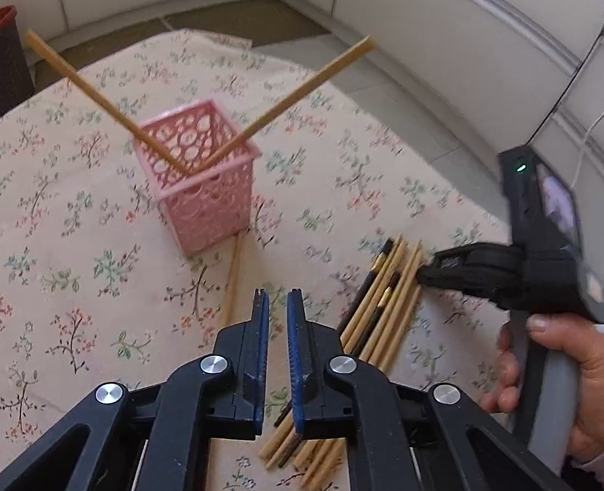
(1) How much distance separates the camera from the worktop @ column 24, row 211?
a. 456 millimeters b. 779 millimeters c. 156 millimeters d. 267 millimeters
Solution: d
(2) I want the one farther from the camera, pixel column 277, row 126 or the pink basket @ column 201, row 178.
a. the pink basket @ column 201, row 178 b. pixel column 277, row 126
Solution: b
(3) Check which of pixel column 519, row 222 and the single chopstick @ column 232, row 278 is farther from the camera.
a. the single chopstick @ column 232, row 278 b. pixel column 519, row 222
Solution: a
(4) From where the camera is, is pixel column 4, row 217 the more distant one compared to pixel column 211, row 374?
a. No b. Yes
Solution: b
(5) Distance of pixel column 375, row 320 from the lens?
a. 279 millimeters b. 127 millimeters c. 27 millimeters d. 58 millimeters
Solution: a
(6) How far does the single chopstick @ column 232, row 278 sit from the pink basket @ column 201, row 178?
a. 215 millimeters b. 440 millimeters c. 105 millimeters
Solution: c
